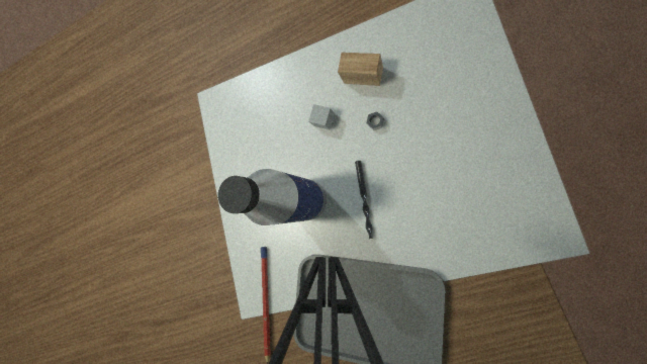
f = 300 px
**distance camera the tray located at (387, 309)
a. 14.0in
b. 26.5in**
a.

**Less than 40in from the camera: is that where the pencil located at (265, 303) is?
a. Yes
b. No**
a.

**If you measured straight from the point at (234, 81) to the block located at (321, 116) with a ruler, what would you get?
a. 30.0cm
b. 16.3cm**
b.

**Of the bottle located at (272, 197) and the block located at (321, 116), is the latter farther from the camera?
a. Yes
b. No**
a.

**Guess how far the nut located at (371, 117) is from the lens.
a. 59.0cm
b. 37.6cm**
b.

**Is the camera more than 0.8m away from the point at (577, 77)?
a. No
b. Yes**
b.

